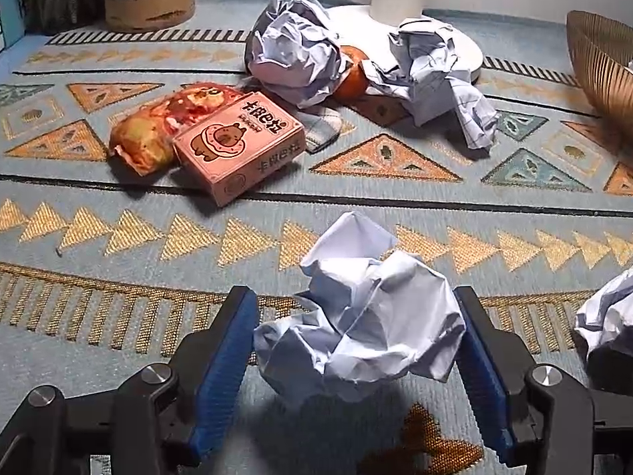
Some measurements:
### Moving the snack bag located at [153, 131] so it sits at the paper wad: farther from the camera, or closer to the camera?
closer

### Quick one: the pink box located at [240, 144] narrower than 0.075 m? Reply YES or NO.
YES

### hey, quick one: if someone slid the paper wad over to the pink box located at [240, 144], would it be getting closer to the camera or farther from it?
farther

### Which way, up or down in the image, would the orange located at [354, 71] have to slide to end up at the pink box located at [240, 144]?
down

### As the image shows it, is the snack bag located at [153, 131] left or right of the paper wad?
left

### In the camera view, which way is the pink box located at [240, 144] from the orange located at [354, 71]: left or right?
left

